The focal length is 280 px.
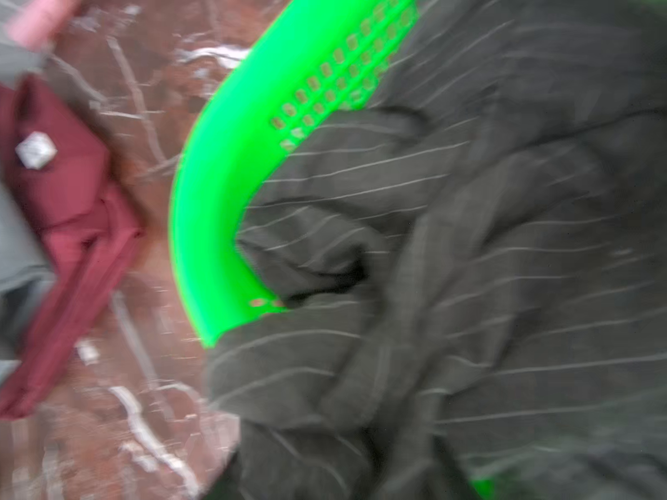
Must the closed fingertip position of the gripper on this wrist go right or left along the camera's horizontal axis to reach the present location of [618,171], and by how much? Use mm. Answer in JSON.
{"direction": "right", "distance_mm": 121}

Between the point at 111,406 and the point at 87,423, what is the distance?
3.4 cm

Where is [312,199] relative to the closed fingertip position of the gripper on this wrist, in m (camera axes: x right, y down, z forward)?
(-0.011, -0.075, 0.049)

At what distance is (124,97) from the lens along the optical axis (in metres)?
0.267

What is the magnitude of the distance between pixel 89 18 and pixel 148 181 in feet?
0.600

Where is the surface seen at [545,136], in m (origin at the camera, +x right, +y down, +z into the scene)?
(0.099, -0.050, 0.130)

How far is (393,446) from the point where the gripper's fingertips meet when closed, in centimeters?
2.6

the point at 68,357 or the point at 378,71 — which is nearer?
the point at 378,71

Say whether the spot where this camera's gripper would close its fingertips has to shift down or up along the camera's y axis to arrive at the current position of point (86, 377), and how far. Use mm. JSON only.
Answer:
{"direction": "down", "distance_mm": 59}

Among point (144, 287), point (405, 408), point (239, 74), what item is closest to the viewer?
point (405, 408)

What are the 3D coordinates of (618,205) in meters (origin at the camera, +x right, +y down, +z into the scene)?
(0.118, -0.017, 0.115)

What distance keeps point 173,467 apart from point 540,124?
33.1 centimetres

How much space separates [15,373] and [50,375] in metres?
0.025

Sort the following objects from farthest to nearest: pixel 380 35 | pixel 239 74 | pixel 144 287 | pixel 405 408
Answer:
pixel 144 287, pixel 380 35, pixel 239 74, pixel 405 408

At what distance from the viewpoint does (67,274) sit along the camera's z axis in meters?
0.236

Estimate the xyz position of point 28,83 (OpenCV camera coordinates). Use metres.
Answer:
(-0.293, -0.150, 0.275)

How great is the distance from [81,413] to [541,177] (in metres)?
0.389

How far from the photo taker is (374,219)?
13.9 centimetres

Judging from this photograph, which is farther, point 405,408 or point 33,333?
point 33,333

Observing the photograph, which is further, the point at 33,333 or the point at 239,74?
the point at 33,333

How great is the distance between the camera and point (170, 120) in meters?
0.249

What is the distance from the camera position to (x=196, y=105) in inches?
9.53

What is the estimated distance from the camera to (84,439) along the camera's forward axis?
25.7 centimetres

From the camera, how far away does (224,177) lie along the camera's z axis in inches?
4.93

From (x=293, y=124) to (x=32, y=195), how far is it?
0.906ft

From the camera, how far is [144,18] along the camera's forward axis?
0.871 feet

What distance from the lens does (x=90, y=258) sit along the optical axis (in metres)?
0.236
